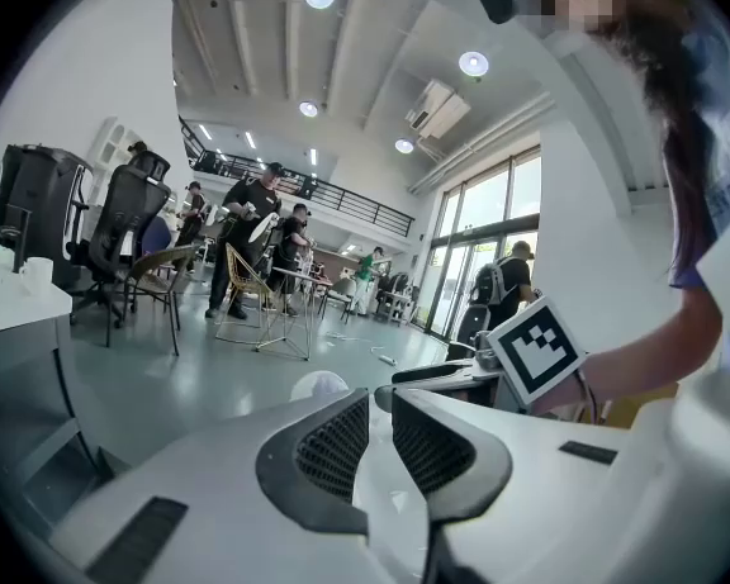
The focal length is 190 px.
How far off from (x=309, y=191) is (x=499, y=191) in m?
5.144

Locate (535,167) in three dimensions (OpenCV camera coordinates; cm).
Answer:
(322.0, -243.1, 250.1)

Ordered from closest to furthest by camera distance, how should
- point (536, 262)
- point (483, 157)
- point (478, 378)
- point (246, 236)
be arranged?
point (478, 378)
point (246, 236)
point (536, 262)
point (483, 157)

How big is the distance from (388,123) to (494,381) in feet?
21.956

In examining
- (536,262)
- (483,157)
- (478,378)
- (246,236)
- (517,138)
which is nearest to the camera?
(478,378)

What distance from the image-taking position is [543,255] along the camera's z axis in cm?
203.1

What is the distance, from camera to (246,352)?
1307 mm

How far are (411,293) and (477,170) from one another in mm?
3717

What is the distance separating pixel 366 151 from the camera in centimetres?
530.5

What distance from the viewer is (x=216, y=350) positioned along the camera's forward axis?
116.3 cm

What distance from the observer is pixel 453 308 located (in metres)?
3.990

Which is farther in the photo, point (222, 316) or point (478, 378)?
point (222, 316)

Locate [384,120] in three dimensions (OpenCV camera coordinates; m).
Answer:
(0.479, -4.964, 4.467)

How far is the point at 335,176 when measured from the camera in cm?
536.6

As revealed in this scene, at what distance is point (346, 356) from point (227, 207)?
1891 millimetres

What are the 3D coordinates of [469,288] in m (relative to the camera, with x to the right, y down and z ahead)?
(2.216, -0.084, 3.737)

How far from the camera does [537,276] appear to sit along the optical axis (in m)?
2.073

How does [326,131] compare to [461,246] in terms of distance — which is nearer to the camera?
[461,246]

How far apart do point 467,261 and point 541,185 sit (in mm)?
2156

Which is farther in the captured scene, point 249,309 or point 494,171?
point 494,171

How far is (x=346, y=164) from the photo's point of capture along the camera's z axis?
533.3 cm

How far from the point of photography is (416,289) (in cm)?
520.0

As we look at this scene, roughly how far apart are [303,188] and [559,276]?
21.061ft
